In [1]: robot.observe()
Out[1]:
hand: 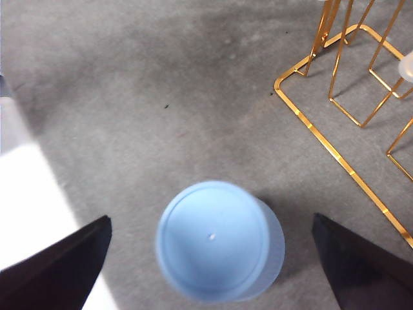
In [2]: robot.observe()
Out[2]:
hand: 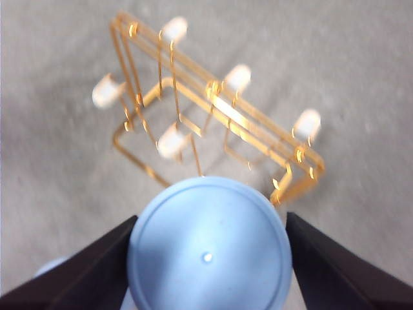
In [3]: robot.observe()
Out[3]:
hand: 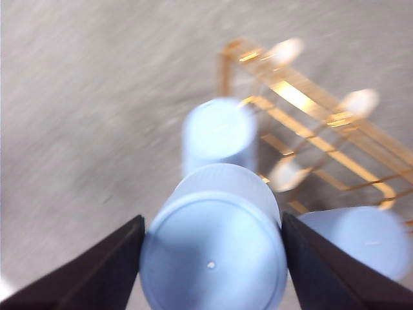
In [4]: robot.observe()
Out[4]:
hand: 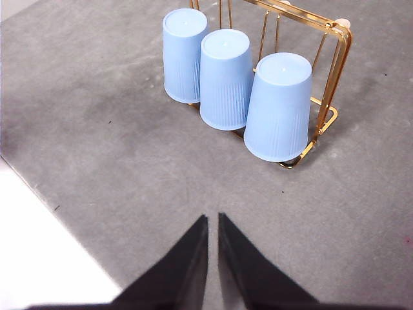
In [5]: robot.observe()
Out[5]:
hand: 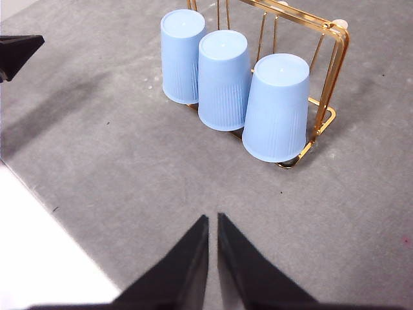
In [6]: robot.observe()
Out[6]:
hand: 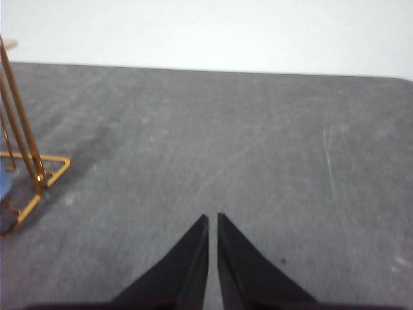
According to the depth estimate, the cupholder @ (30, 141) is 28.6 cm from the camera.
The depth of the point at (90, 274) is 23.4 cm.
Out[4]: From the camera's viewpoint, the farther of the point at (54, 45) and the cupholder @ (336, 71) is the point at (54, 45).
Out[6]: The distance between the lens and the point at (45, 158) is 36.5 cm.
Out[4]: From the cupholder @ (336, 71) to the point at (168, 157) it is 25.0 cm.
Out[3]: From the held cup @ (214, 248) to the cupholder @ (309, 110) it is 15.2 cm.
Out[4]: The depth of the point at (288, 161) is 40.6 cm.
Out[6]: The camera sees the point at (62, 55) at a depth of 70.1 cm.
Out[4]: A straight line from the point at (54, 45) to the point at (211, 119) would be 45.6 cm long.
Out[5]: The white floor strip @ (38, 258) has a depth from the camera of 37.2 cm.
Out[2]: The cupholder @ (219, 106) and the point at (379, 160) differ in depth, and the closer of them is the cupholder @ (219, 106).
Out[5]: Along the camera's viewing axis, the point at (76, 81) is 55.2 cm out.
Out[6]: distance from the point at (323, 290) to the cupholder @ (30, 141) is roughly 29.5 cm
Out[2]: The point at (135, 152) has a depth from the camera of 40.4 cm.
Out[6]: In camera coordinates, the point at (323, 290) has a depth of 22.9 cm.
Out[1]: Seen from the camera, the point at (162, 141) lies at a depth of 32.9 cm.
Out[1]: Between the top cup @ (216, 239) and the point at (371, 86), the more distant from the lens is the point at (371, 86).
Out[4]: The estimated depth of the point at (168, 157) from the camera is 43.4 cm.
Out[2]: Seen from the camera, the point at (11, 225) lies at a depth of 36.4 cm.
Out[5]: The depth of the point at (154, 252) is 35.9 cm.
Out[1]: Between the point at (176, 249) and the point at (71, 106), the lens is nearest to the point at (176, 249).
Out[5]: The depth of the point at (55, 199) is 41.7 cm.
